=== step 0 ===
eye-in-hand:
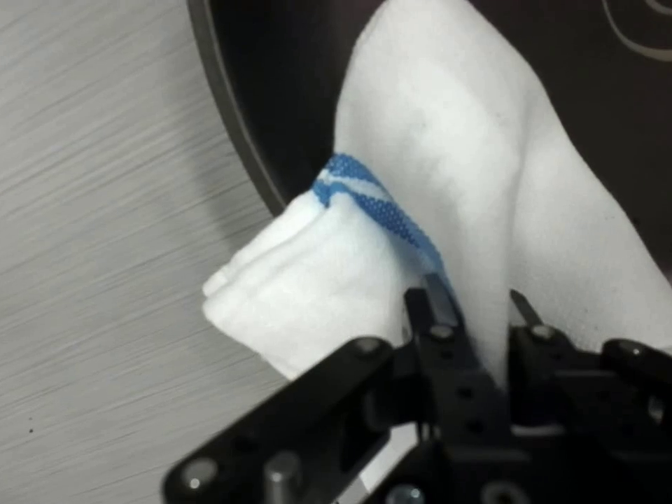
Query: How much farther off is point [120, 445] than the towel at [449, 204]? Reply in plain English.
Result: Close to 15.3 cm.
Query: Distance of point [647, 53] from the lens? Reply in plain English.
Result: That's 18.3 cm.
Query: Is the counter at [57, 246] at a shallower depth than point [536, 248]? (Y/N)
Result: N
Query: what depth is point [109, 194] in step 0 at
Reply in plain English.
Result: Depth: 23.3 cm.
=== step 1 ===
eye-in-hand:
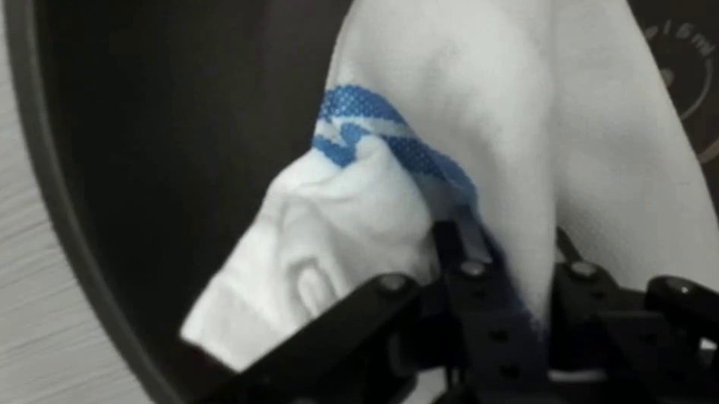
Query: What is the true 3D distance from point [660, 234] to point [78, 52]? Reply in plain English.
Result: Looks like 16.4 cm.
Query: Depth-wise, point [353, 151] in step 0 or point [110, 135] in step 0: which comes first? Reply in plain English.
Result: Point [353, 151] in step 0 is closer to the camera.
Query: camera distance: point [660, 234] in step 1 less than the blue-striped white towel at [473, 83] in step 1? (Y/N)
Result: N
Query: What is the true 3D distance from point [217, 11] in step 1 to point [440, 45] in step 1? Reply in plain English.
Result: About 6.7 cm.
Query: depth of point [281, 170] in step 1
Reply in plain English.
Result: Roughly 18.1 cm from the viewpoint.
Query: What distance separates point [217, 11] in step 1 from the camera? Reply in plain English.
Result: 16.2 cm from the camera.
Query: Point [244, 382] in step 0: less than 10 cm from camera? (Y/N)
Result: N
